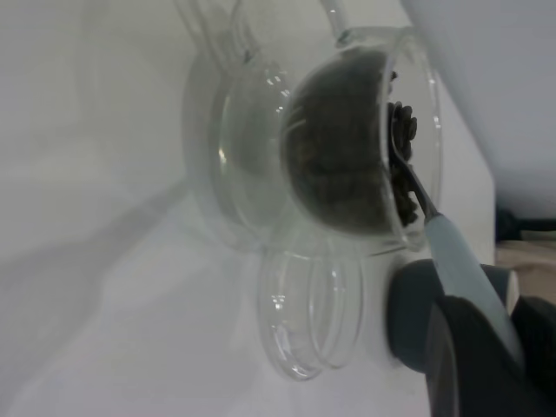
For my depth test, please say which of the spot at 392,312 and the spot at 149,387 is the farther object.

the spot at 392,312

Estimate depth: the spot at 82,78. (in cm)

about 17.2cm

What depth does the camera see the spot at 410,346 at? (in cm)

about 40.9cm

Which lies at a shorter distance from the camera: the spot at 321,191 or the spot at 327,303?

the spot at 321,191

How far back from the lens is the spot at 360,98? (in cm)

about 19.2cm

How far apart are the spot at 327,303 and the spot at 392,312 in real space, point to point? (in cm)

about 11.1cm

